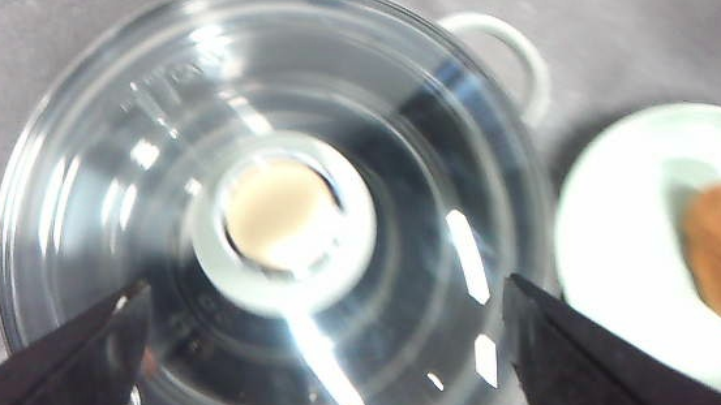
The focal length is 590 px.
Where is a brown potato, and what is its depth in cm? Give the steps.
Position in the image: (711, 214)
Edges: (709, 189), (709, 306)
Size in pixels = 306 - 189 = 117 px
True size ≈ 7.7 cm
Distance = focal length * true size / size in pixels = 590 * 7.7 / 117 = 38.8 cm
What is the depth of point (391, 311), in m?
0.358
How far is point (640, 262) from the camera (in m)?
0.409
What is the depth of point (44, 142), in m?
0.265
